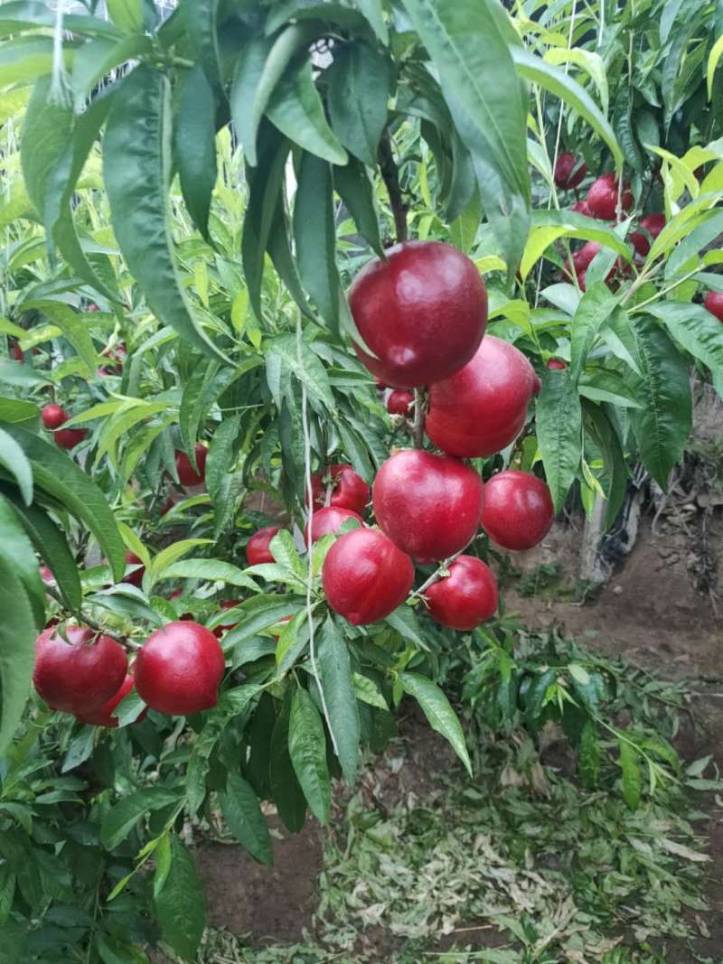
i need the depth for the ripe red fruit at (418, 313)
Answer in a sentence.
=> Relative to the camera, the ripe red fruit at (418, 313) sits at a depth of 19.4 inches.
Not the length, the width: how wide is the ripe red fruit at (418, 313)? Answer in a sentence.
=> Width-wise, the ripe red fruit at (418, 313) comes in at 2.8 inches.
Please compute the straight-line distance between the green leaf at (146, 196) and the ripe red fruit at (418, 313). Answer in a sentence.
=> The Euclidean distance from the green leaf at (146, 196) to the ripe red fruit at (418, 313) measures 5.5 inches.
